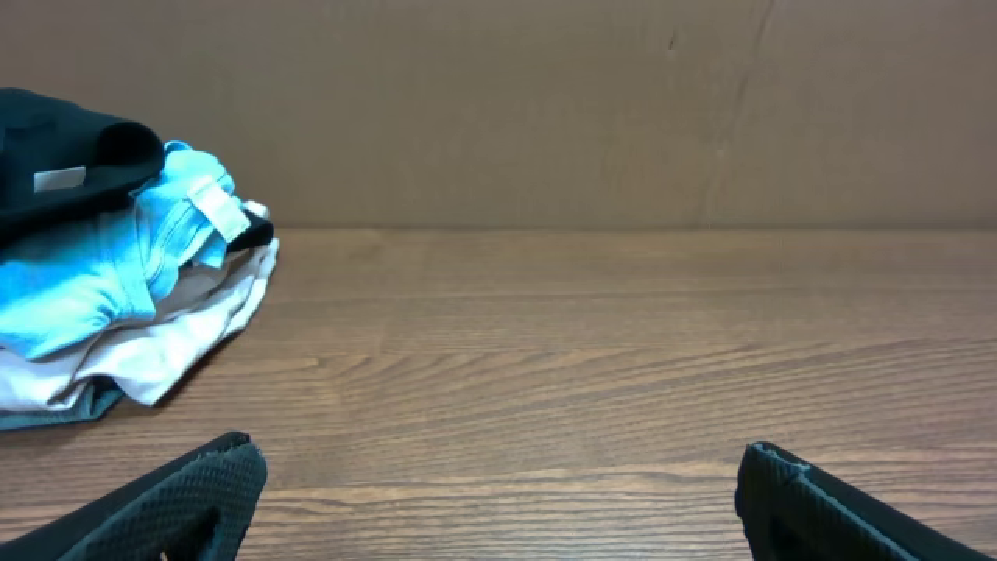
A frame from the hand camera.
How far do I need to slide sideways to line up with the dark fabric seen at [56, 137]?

11.5 in to the left

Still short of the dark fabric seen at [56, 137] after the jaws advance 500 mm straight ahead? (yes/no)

No

